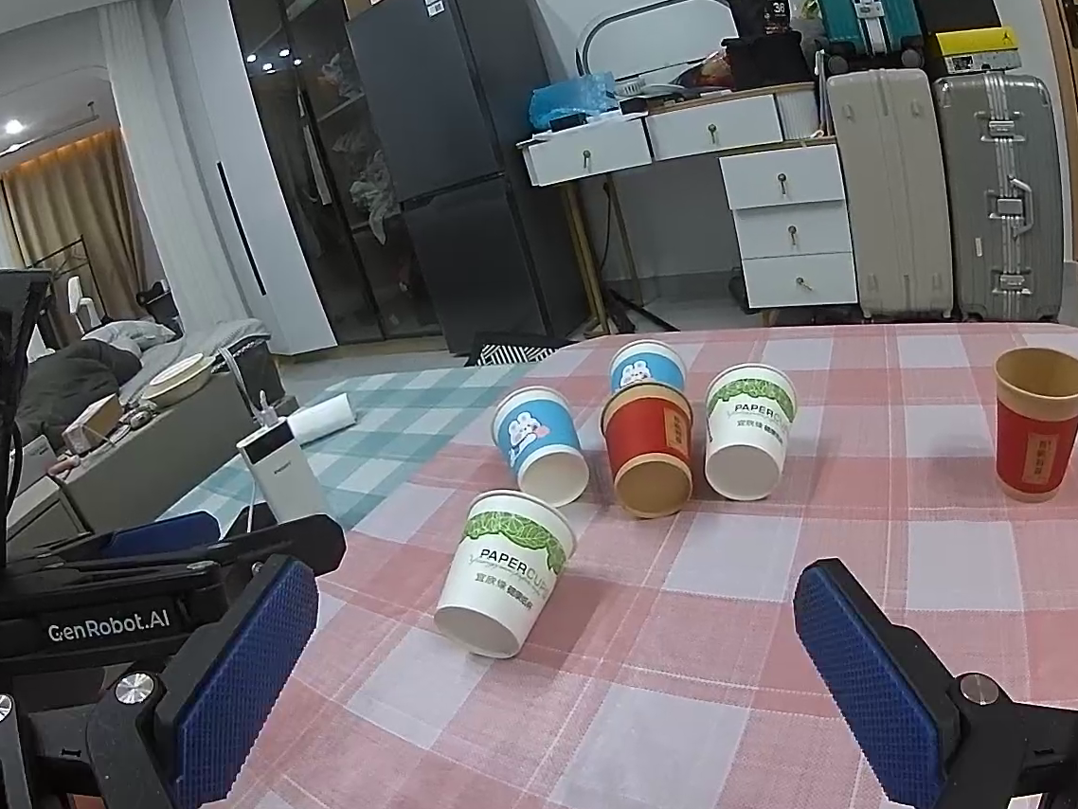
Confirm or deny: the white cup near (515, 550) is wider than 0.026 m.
Yep
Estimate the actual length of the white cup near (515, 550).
Approximately 0.100 m
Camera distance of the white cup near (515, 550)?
Approximately 0.329 m
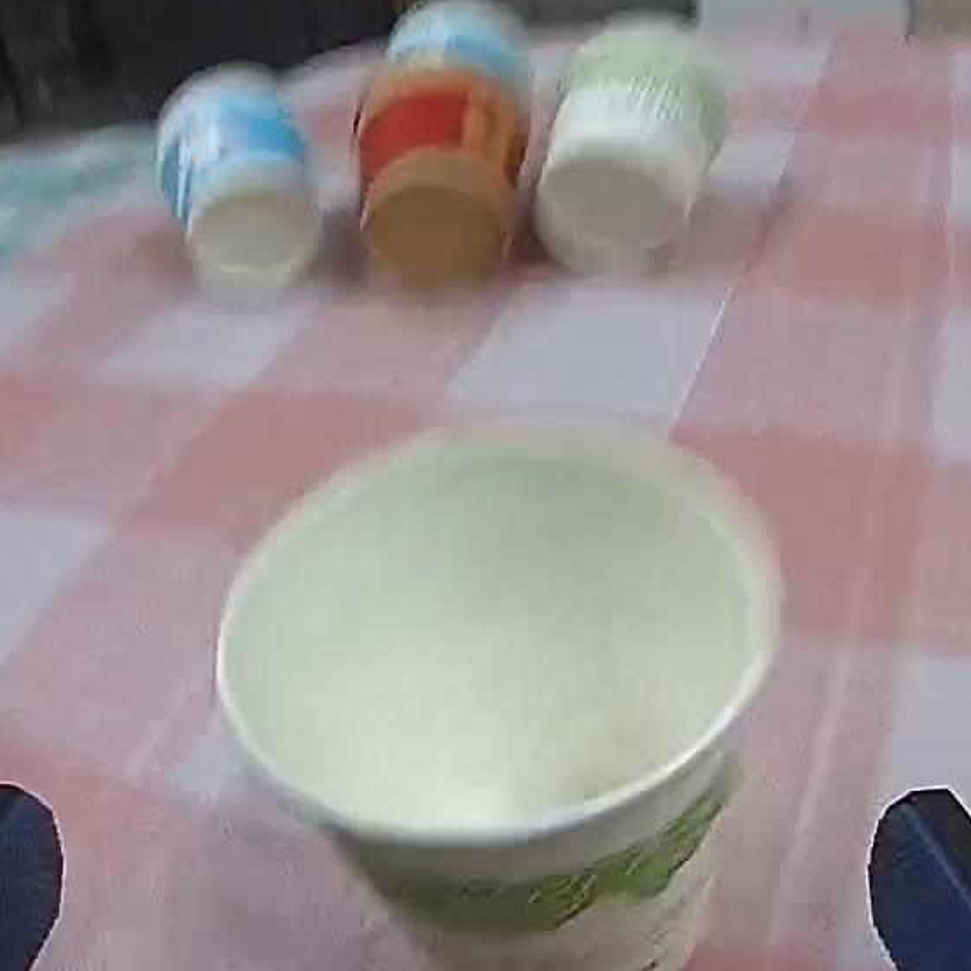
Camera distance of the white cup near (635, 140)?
Approximately 0.352 m
